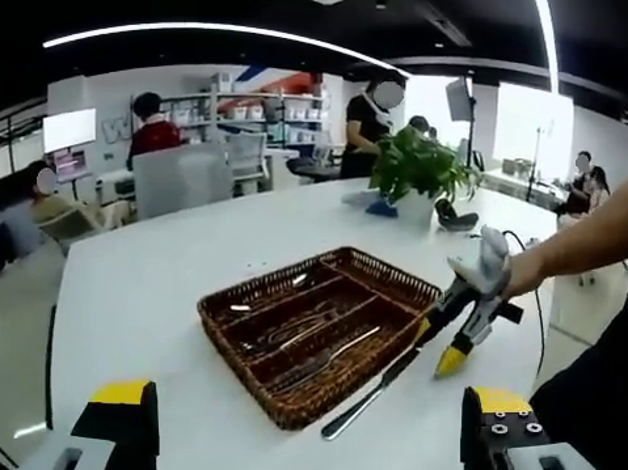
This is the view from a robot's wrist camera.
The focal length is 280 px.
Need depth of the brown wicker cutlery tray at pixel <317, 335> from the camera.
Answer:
14.6 inches
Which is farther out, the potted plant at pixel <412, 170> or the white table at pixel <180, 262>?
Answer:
The potted plant
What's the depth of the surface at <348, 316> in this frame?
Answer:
15.8 inches
